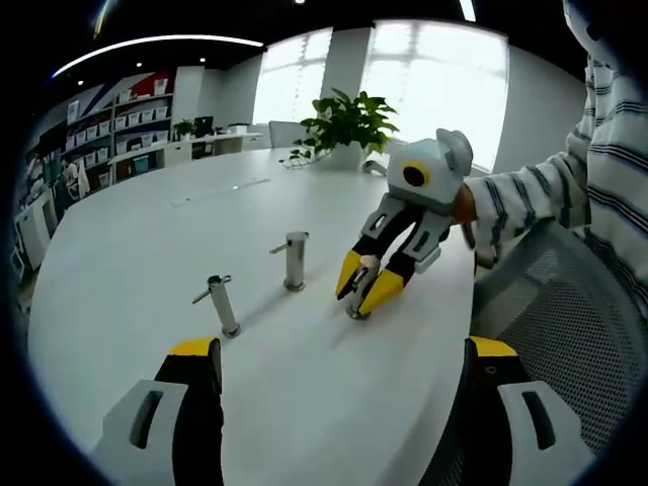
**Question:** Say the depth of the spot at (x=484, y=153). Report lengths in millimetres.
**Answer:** 1759

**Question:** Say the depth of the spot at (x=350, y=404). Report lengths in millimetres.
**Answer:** 135

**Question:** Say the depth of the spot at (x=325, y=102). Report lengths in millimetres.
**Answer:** 743

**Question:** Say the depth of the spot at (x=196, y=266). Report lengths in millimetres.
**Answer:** 235

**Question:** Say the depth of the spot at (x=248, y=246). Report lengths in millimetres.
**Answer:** 292

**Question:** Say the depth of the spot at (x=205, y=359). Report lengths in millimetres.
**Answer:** 71

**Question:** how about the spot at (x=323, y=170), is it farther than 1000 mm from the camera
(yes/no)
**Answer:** No.

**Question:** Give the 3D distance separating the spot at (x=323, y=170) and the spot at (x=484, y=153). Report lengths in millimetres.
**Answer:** 2030

